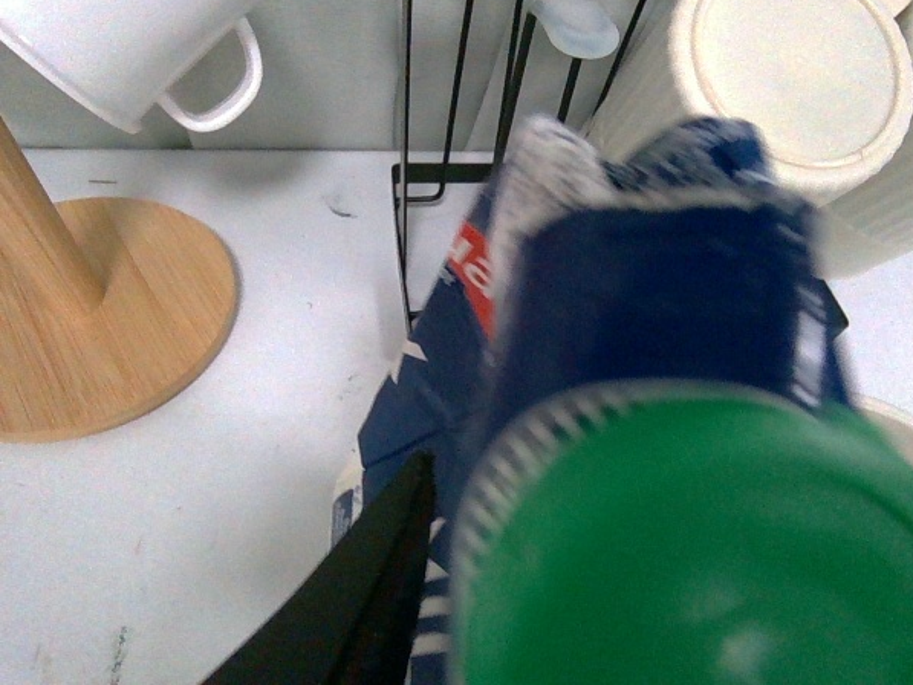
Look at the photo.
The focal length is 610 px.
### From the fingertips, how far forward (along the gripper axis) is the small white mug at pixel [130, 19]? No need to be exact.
4 in

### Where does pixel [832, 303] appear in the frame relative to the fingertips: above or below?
Above

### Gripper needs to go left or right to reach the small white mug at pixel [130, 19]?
Left

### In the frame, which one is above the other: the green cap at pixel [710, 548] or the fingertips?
The fingertips

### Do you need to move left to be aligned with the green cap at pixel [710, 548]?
No

